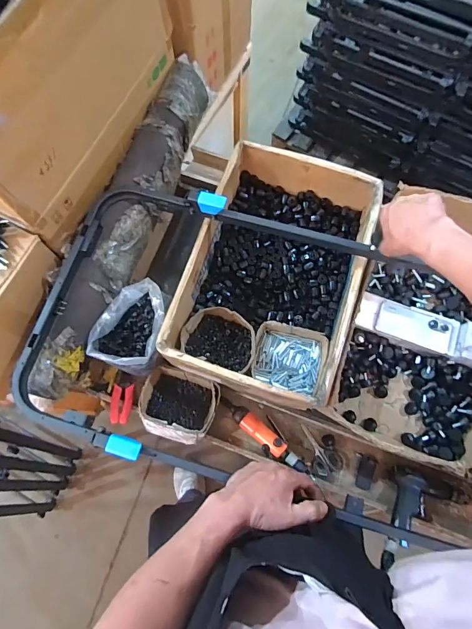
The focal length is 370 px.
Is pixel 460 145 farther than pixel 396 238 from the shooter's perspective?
Yes

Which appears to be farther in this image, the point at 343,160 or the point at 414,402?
the point at 343,160

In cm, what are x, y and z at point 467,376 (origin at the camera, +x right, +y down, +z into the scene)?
(50.5, 13.6, 80.9)

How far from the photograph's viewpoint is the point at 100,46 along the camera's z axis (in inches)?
27.10

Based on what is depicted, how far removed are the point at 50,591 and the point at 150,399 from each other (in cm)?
103.9

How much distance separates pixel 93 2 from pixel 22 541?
1.66 meters

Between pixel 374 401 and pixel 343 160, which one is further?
pixel 343 160

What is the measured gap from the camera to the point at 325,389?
2.248 feet

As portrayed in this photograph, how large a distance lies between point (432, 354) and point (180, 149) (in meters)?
0.74

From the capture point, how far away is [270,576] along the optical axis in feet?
1.29

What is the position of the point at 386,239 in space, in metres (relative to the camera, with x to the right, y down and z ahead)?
(0.241, -0.119, 0.591)

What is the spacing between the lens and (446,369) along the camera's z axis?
81.8 cm

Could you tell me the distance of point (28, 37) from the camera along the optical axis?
542 millimetres

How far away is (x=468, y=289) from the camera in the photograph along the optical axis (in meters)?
0.45

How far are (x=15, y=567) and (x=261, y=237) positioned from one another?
1.48 meters

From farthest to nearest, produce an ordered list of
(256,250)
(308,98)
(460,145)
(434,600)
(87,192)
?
(308,98)
(460,145)
(256,250)
(87,192)
(434,600)

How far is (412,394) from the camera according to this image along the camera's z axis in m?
0.83

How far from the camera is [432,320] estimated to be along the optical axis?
808 mm

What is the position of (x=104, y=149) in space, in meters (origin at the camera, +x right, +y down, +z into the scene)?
(-0.284, -0.356, 0.800)

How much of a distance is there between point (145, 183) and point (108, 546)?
1.31m

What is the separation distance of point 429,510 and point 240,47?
134.6 centimetres

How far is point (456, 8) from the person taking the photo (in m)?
1.04

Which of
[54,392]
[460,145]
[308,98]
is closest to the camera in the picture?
[54,392]
